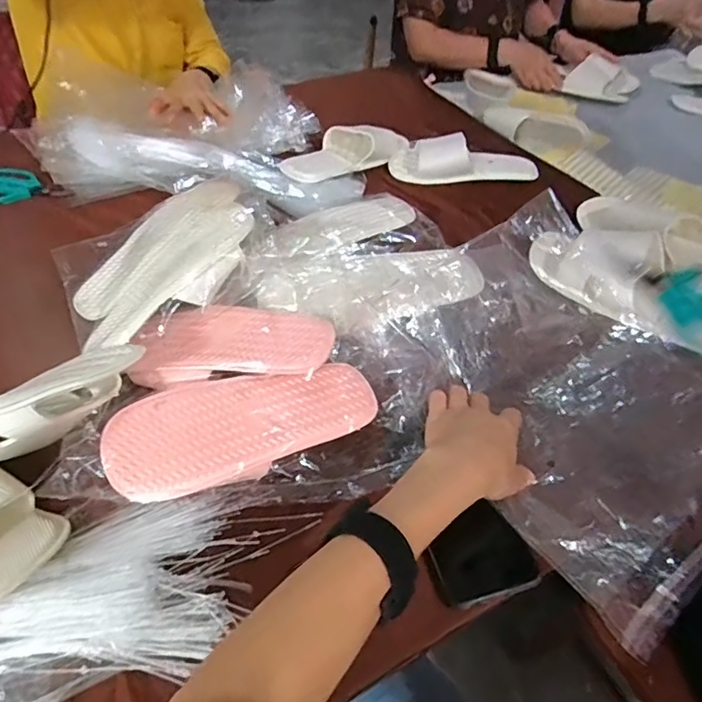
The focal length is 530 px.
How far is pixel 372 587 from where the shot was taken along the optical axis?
0.288m

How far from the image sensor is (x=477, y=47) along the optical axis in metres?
1.360

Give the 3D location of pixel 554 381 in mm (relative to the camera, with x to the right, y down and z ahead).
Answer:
(204, 30, 527)

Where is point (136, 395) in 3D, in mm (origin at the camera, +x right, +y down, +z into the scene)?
(-211, 44, 518)

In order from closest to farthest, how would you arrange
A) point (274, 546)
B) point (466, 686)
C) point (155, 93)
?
point (274, 546), point (155, 93), point (466, 686)

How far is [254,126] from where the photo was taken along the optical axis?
87.6 centimetres

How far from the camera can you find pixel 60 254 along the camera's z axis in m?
0.661

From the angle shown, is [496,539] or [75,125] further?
[75,125]

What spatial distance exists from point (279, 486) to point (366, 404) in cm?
10.9

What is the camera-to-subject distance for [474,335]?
21.82 inches

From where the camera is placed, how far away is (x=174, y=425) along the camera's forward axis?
0.450 m

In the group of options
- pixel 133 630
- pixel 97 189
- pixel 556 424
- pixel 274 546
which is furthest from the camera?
pixel 97 189

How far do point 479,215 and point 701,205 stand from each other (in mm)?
570

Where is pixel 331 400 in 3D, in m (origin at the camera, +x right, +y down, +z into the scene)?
(-0.018, 0.046, 0.480)

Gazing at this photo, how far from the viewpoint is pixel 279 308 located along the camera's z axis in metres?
0.545

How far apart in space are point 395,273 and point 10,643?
44.7cm

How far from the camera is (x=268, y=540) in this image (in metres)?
0.427

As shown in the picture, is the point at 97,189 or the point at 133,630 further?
the point at 97,189

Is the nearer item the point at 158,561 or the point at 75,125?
the point at 158,561

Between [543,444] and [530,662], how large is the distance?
81.2 cm

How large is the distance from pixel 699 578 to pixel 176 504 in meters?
0.431

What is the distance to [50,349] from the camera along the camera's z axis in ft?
1.881

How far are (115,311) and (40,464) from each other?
0.568 feet
